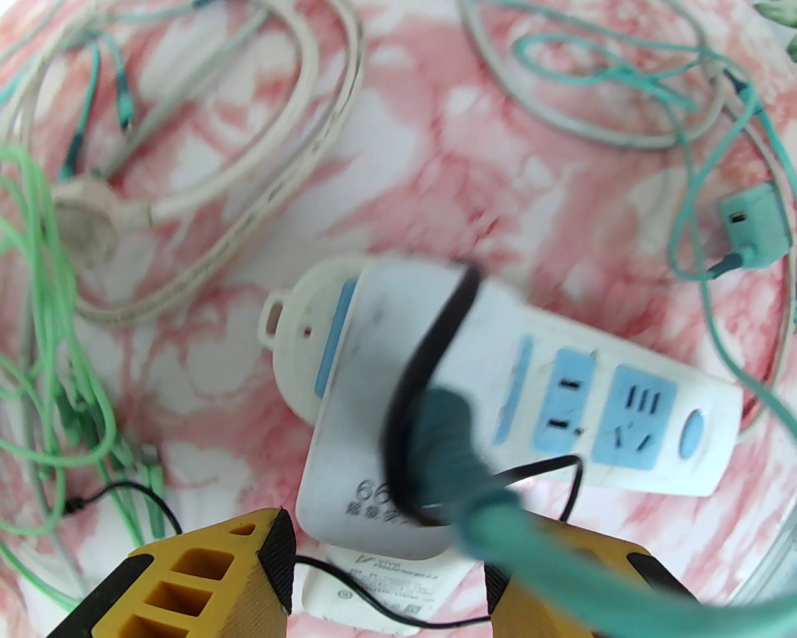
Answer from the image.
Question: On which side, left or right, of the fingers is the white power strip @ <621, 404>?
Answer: Right

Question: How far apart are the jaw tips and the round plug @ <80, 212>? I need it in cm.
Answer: Roughly 12.5 cm

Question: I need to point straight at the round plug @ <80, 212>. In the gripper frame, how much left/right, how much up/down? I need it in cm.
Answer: 9.3 cm to the left, 6.6 cm up

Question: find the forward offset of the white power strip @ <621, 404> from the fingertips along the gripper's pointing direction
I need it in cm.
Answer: Roughly 3.1 cm

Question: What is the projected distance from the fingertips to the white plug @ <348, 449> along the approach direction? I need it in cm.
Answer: Roughly 1.2 cm

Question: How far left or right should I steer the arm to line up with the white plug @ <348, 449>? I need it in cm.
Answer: 0.3 cm to the left

